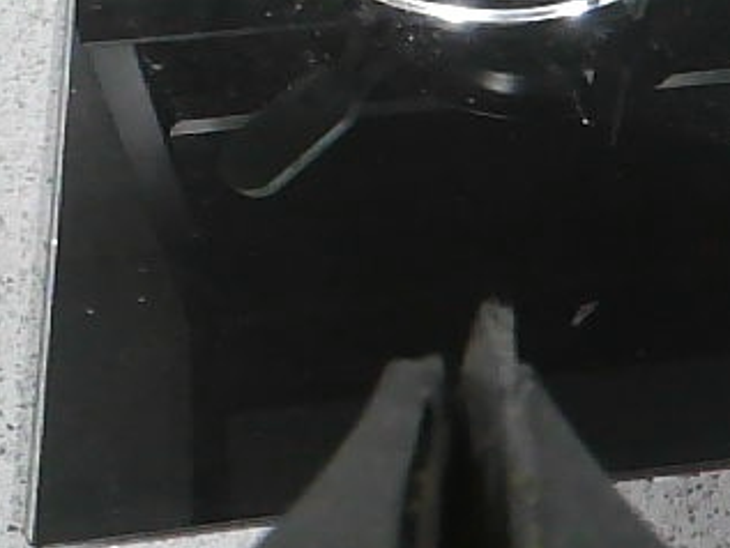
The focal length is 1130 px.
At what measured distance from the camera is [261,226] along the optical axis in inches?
13.13

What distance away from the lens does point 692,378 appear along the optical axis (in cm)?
30.2

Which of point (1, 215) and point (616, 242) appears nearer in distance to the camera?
point (616, 242)

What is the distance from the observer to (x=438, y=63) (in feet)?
1.178

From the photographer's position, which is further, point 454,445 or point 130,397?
point 130,397

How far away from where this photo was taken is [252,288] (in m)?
0.324

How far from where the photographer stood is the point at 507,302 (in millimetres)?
316

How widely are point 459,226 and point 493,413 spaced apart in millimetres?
224

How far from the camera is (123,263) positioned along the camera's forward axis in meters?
0.331

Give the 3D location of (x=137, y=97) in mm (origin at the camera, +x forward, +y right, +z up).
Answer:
(359, -71, 55)

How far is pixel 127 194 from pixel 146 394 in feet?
0.213

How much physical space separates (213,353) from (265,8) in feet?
0.410

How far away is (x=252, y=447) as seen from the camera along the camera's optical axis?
302mm

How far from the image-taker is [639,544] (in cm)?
8.3

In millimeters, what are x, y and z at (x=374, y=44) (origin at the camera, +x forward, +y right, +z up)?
(364, 3, 75)

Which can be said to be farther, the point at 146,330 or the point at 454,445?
the point at 146,330

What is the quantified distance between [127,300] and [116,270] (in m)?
0.011

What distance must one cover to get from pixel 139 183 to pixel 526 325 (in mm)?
123

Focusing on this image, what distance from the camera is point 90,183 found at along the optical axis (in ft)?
1.133

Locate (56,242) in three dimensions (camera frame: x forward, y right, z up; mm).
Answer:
(336, -88, 9)

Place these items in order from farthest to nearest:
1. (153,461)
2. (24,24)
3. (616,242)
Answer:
(24,24) > (616,242) > (153,461)

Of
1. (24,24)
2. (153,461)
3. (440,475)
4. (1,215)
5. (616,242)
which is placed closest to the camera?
(440,475)

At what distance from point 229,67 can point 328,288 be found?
3.46 inches
